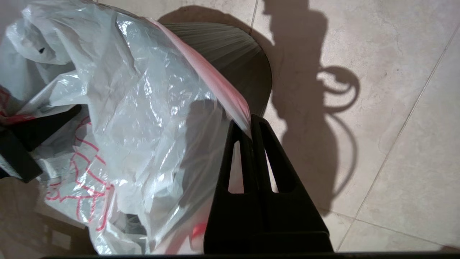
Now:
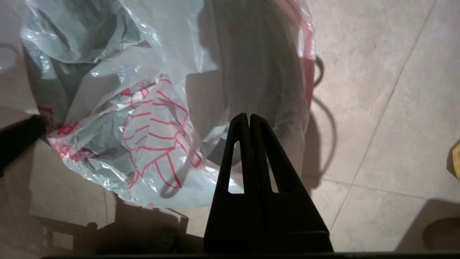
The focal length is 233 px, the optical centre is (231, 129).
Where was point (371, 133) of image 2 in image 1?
[378, 166]
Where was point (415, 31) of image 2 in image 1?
[432, 61]
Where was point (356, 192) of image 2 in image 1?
[359, 227]
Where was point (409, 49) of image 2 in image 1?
[425, 79]
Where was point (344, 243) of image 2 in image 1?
out of view
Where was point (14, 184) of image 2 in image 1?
[22, 180]
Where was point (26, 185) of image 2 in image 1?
[31, 183]
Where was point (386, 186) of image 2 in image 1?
[393, 224]
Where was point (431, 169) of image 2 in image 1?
[447, 213]
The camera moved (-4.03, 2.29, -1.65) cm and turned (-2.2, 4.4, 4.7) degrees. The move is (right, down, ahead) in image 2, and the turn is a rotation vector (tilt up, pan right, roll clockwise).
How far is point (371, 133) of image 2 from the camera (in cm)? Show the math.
In image 1: (378, 166)
Lens distortion: small
Corrected for the turn = (378, 166) rotated by (2.2, -4.4, -4.7) degrees = (356, 145)
Disparity in x = 356 - 371 = -15 px
Pixels from centre = 356 - 231 = 125 px
Depth = (focal length × move right - pixels from centre × move ahead) / disparity = (233 × (-4.03) - 125 × (-1.65)) / (-15) = (-938.99 - (-206.25)) / (-15) = -732.74 / (-15) = 48.8 cm
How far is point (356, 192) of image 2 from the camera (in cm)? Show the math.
In image 1: (359, 227)
Lens distortion: small
Corrected for the turn = (359, 227) rotated by (2.2, -4.4, -4.7) degrees = (342, 204)
Disparity in x = 342 - 356 = -14 px
Pixels from centre = 342 - 231 = 111 px
Depth = (focal length × move right - pixels from centre × move ahead) / disparity = (233 × (-4.03) - 111 × (-1.65)) / (-14) = (-938.99 - (-183.15)) / (-14) = -755.84 / (-14) = 54.0 cm
